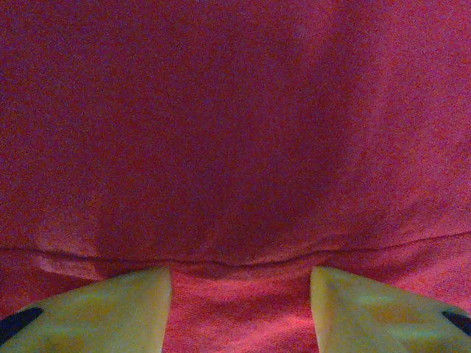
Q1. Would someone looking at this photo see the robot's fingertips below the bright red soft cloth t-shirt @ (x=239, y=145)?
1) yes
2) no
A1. 1

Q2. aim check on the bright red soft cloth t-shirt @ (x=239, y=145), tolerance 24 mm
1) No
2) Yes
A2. 1

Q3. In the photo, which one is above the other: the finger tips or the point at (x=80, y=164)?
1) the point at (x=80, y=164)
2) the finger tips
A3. 1

